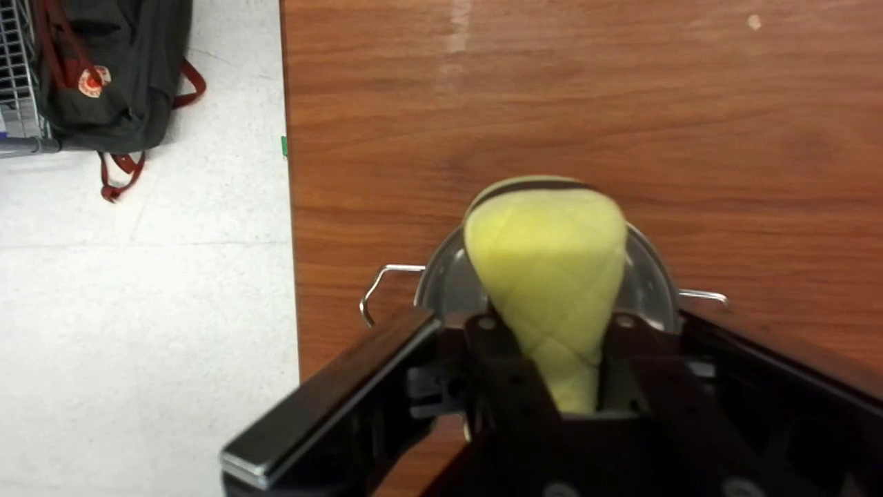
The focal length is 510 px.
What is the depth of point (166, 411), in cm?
117.0
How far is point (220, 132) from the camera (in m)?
1.01
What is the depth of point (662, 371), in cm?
10.3
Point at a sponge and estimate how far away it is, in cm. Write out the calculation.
Location: (543, 226)
Opposite edges: (482, 284), (615, 301)
Apparent size = √((615 - 482)² + (301 - 284)²) = 134 px
Physical size ≈ 3.6 cm
Distance = focal length × physical size / apparent size = 510 × 3.6 / 134 = 13.7 cm
